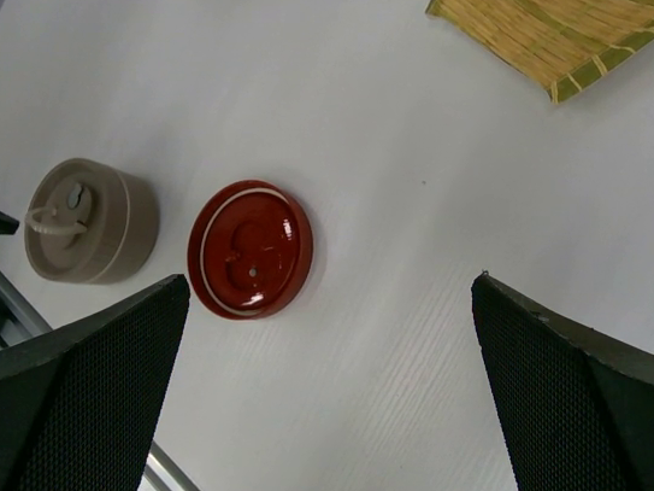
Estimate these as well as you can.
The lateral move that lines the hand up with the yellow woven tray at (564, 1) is sixteen centimetres to the right.
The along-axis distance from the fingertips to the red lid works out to seventeen centimetres.
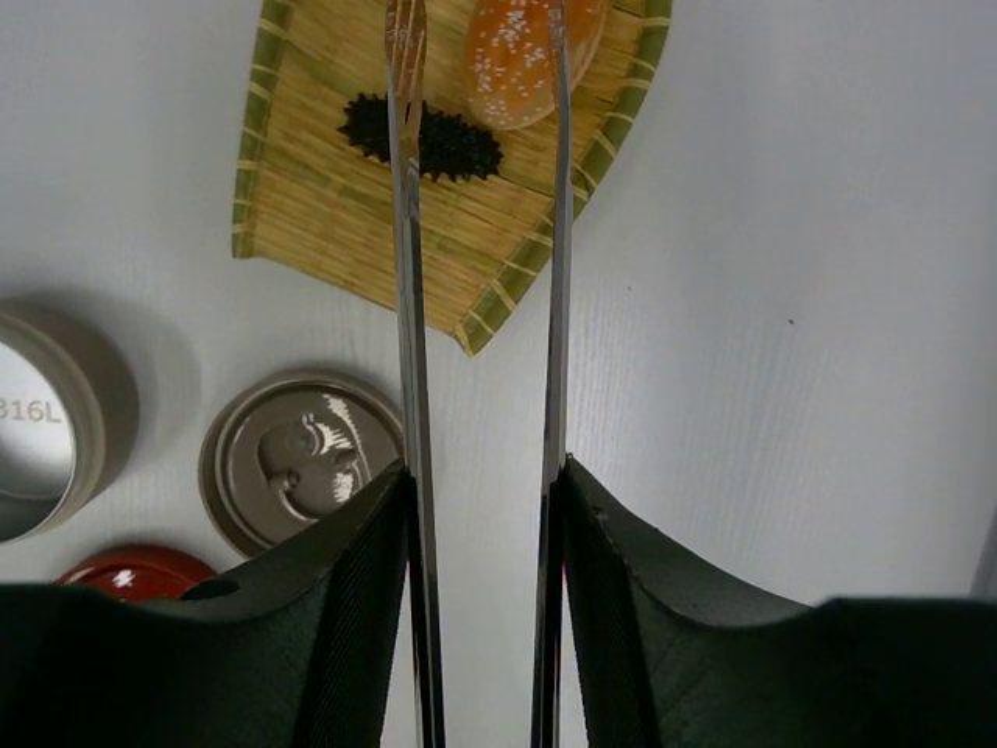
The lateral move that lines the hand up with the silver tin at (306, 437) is ten centimetres to the left.
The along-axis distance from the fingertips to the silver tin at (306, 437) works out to eleven centimetres.
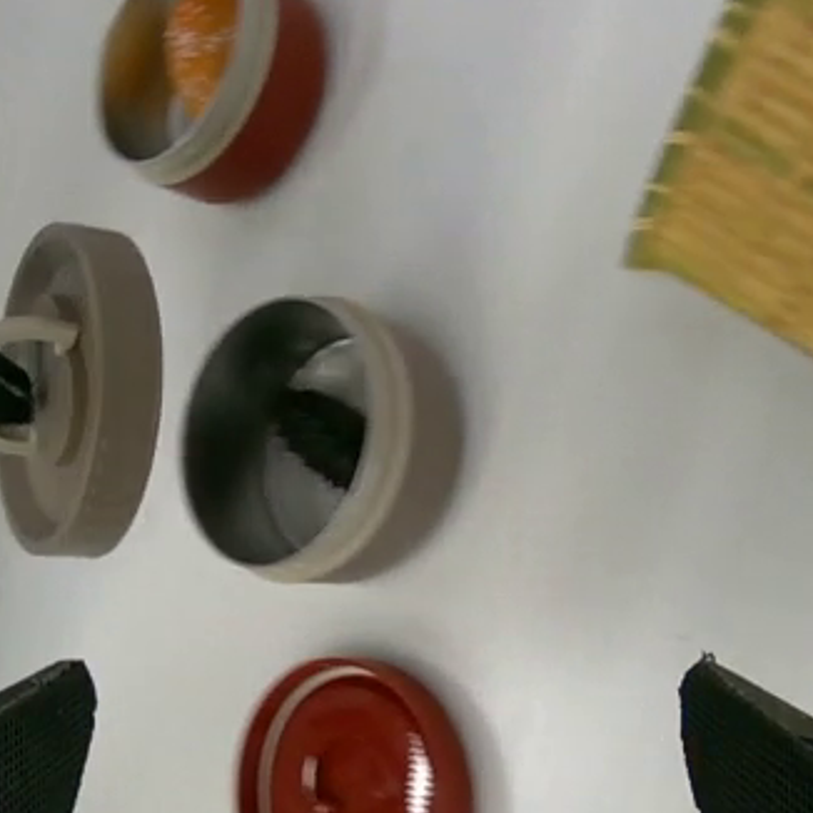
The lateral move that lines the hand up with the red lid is two centimetres to the left.
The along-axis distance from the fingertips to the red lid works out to eleven centimetres.
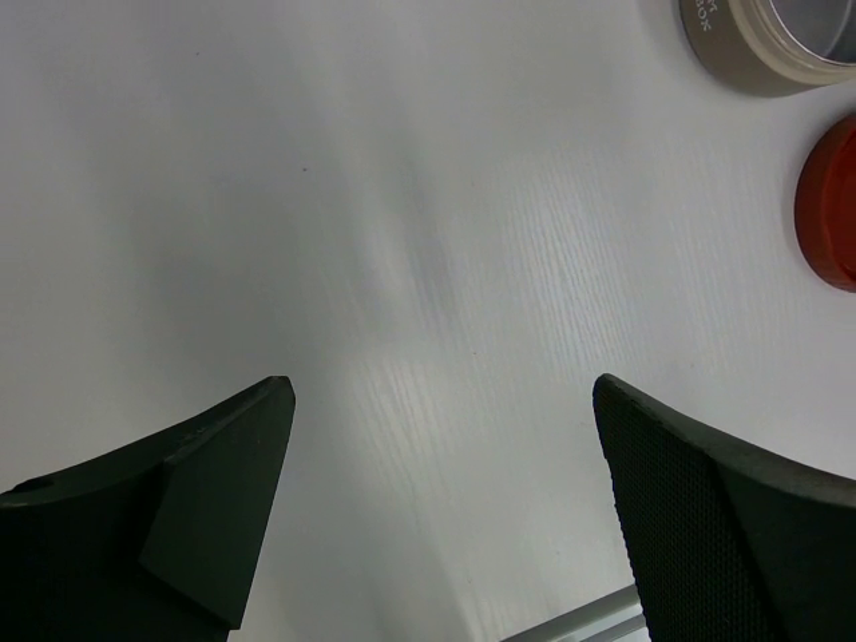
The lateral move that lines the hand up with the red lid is twenty-three centimetres to the right.
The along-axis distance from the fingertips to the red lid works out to seventeen centimetres.
